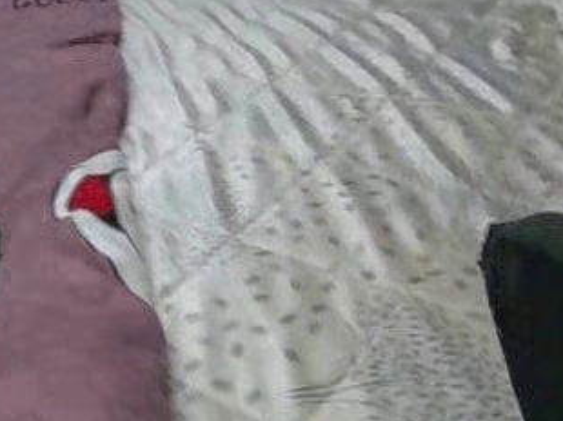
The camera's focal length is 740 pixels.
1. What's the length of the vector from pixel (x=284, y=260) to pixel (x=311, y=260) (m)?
0.014 meters
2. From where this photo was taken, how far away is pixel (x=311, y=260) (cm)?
38.7 centimeters
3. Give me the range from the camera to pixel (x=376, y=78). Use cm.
58.6 centimeters
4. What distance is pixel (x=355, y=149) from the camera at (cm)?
49.0 centimeters
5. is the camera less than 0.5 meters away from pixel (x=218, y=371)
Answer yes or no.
yes
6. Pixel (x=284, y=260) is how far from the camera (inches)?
15.3 inches
